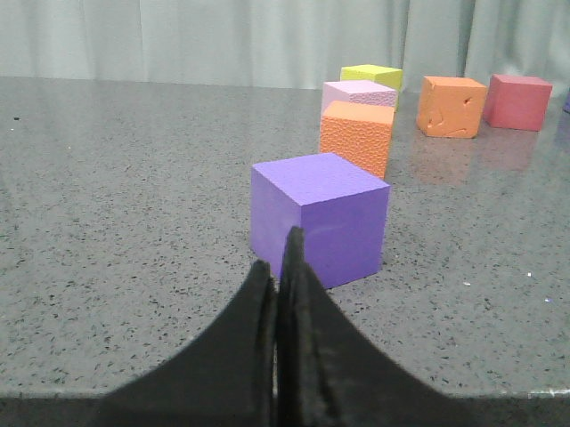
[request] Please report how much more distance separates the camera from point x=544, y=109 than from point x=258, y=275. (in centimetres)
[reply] 44.7 cm
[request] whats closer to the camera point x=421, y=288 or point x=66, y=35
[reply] Point x=421, y=288
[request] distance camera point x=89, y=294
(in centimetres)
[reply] 24.0 cm
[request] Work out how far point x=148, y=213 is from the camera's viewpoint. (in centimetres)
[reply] 32.4 cm
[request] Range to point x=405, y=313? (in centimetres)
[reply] 23.6 cm
